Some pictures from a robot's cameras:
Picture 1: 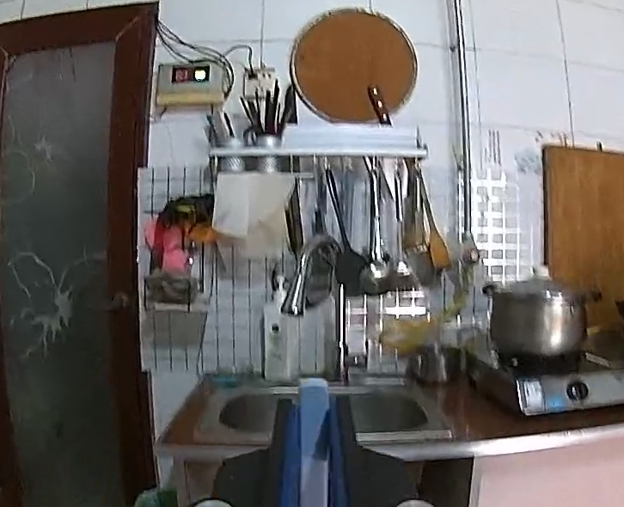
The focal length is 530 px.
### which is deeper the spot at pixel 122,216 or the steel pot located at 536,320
Between the spot at pixel 122,216 and the steel pot located at 536,320, the greater distance from the camera belongs to the spot at pixel 122,216.

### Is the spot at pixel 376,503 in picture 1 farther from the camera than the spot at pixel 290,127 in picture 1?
No.

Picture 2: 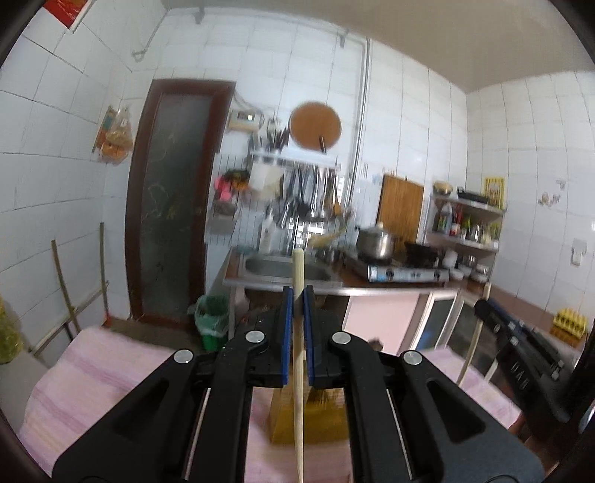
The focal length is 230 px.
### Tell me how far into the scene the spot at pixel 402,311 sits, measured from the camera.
The photo places the spot at pixel 402,311 at a depth of 1.27m.

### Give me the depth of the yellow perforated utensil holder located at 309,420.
From the lens, the yellow perforated utensil holder located at 309,420 is about 0.24m away.

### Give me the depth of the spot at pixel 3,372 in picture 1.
From the look of it, the spot at pixel 3,372 in picture 1 is 1.49m from the camera.

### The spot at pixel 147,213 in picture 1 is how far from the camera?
The camera's distance to the spot at pixel 147,213 in picture 1 comes out to 1.47m.

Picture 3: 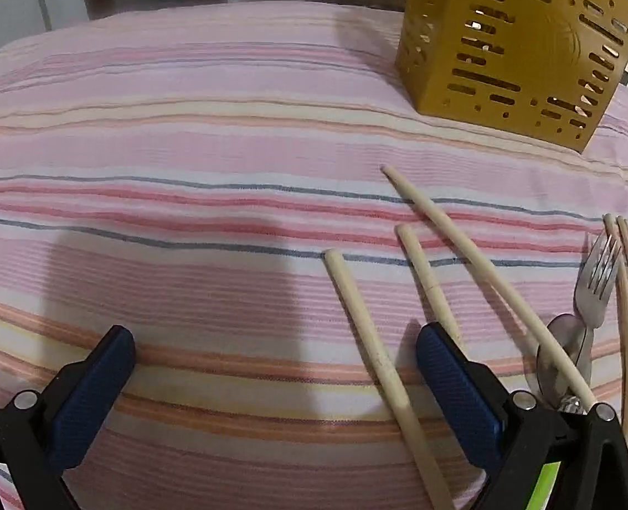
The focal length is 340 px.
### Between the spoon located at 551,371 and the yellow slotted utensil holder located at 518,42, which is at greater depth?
When the spoon located at 551,371 and the yellow slotted utensil holder located at 518,42 are compared by camera distance, the farther is the yellow slotted utensil holder.

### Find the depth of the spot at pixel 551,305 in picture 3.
The distance from the camera to the spot at pixel 551,305 in picture 3 is 0.12m.

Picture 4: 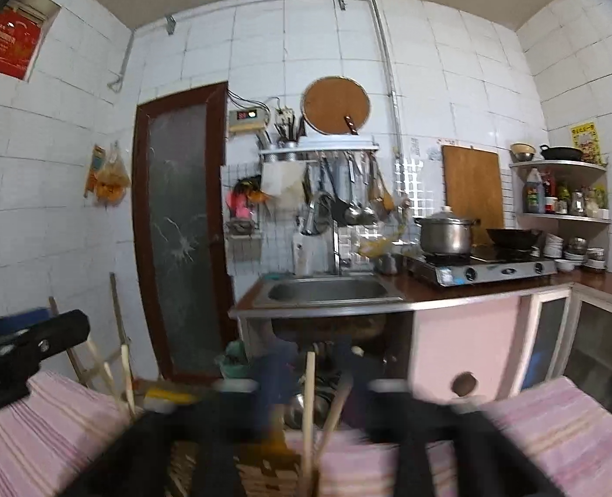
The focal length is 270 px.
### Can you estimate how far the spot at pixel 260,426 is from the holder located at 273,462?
Straight-line distance, the holder located at 273,462 to the spot at pixel 260,426: 0.11m.

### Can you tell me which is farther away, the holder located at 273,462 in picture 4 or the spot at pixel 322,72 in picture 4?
Of the holder located at 273,462 in picture 4 and the spot at pixel 322,72 in picture 4, the more remote from the camera is the spot at pixel 322,72 in picture 4.

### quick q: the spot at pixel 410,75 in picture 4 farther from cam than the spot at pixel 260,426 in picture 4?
Yes.

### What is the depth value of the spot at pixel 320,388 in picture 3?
Along the camera's viewing axis, the spot at pixel 320,388 in picture 3 is 0.10m out.

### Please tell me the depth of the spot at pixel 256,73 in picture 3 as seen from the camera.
The distance between the lens and the spot at pixel 256,73 in picture 3 is 0.19m.

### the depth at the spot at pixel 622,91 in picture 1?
The camera's distance to the spot at pixel 622,91 in picture 1 comes out to 1.53m.

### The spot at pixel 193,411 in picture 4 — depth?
The distance between the lens and the spot at pixel 193,411 in picture 4 is 0.07m.

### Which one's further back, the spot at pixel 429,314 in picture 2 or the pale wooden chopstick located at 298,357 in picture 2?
From the camera's viewpoint, the farther of the spot at pixel 429,314 in picture 2 and the pale wooden chopstick located at 298,357 in picture 2 is the spot at pixel 429,314 in picture 2.

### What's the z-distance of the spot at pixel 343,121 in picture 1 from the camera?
The camera's distance to the spot at pixel 343,121 in picture 1 comes out to 1.48m.

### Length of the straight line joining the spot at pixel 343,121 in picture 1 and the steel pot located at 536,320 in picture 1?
The steel pot located at 536,320 in picture 1 lies at a distance from the spot at pixel 343,121 in picture 1 of about 0.76m.

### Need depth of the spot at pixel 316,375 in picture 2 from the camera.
The scene depth at the spot at pixel 316,375 in picture 2 is 0.07m.

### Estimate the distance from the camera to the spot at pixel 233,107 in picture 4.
The scene depth at the spot at pixel 233,107 in picture 4 is 1.31m.

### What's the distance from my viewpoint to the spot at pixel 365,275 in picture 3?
The distance between the lens and the spot at pixel 365,275 in picture 3 is 0.12m.

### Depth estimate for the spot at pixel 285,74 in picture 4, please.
The distance between the lens and the spot at pixel 285,74 in picture 4 is 1.29m.

